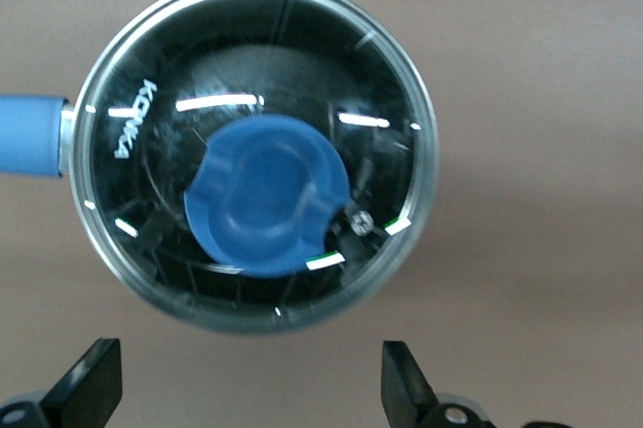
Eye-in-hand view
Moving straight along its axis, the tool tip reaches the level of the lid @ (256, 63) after 3.5 cm.
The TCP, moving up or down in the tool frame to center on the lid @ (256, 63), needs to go 11.0 cm up.
